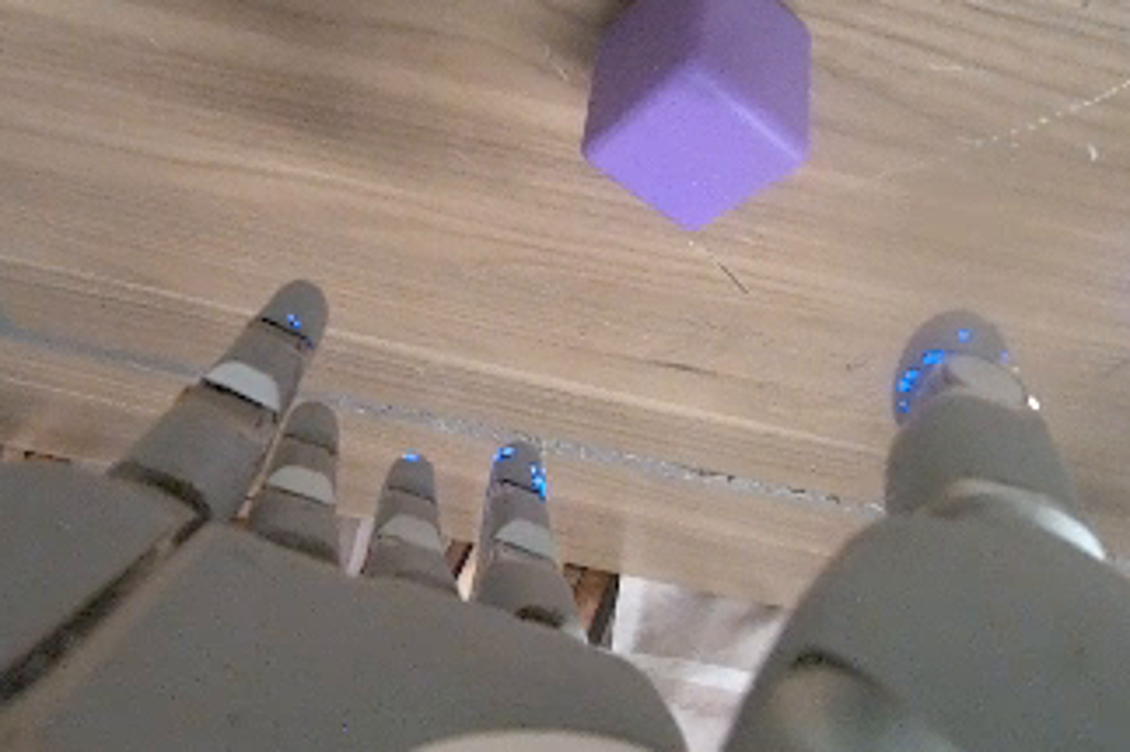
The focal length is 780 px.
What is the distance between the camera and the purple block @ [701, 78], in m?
Roughly 0.173 meters.
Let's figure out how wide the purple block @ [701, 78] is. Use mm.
Roughly 57 millimeters.
